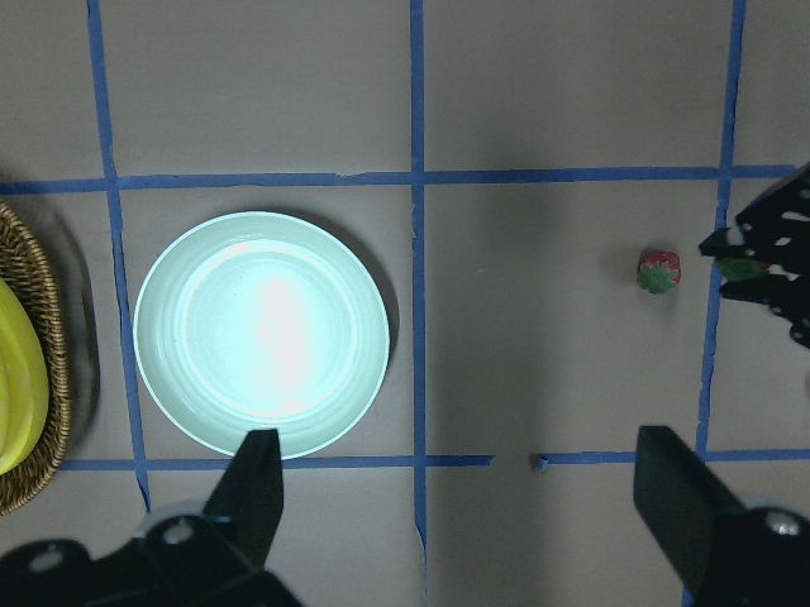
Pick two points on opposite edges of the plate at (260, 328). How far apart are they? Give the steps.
Real size ≈ 19.7 cm
Edges: (135, 325), (388, 343)
Apparent size = √((388 - 135)² + (343 - 325)²) = 254 px
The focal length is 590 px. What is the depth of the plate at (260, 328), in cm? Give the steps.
Depth = focal length × real size / apparent size = 590 × 19.7 / 254 = 45.8 cm
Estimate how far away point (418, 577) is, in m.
0.526
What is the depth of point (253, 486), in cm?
12.0
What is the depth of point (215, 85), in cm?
44.5
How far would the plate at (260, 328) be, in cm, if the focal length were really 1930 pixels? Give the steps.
Depth = focal length × real size / apparent size = 1930 × 19.7 / 254 = 149.7 cm
